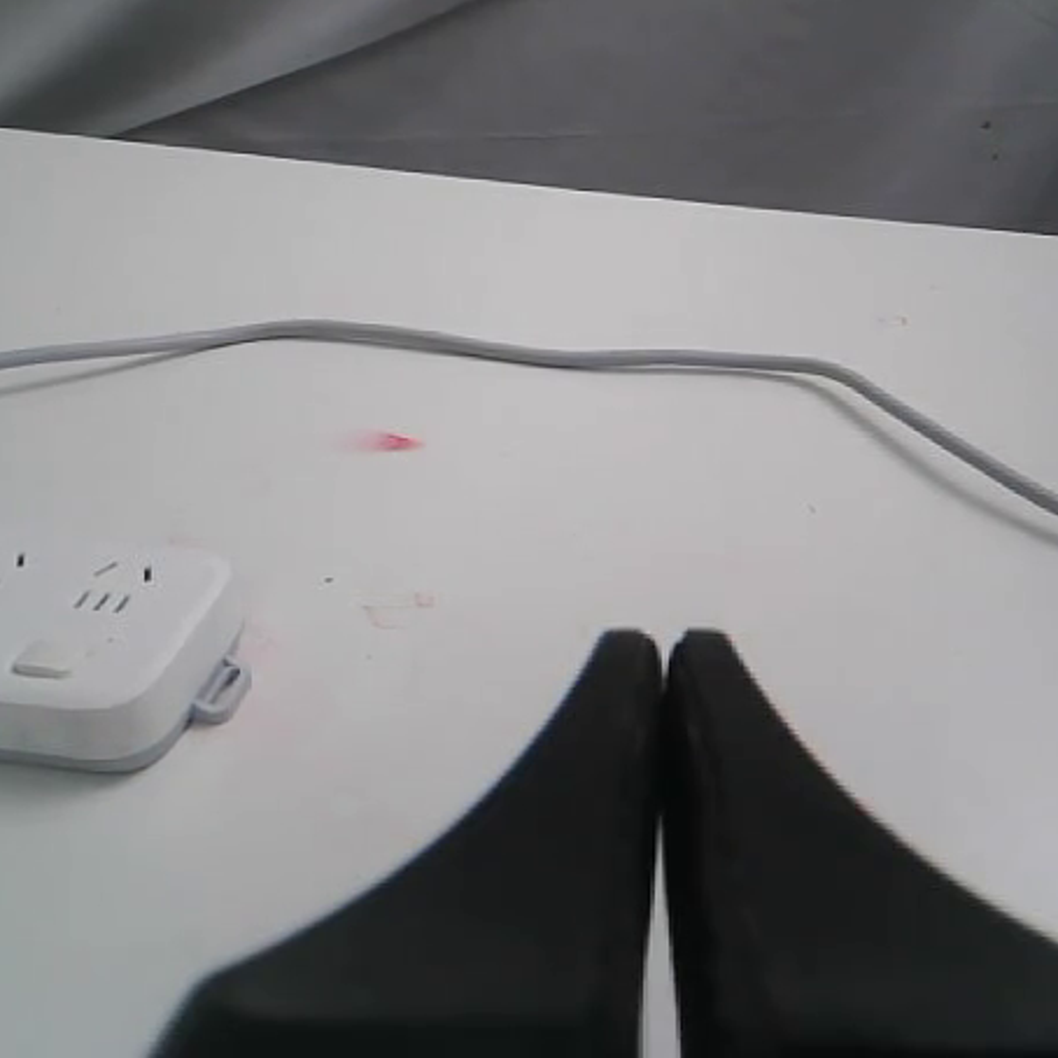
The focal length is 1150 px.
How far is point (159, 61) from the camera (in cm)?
128.8
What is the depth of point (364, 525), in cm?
43.3
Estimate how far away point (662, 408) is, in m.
0.51
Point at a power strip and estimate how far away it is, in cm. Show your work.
Pixel: (61, 651)
Edges: (59, 766), (83, 541)
Apparent size = √((83 - 59)² + (766 - 541)²) = 226 px
Actual size ≈ 7.1 cm
Distance = focal length · actual size / apparent size = 1150 · 7.1 / 226 = 36.1 cm
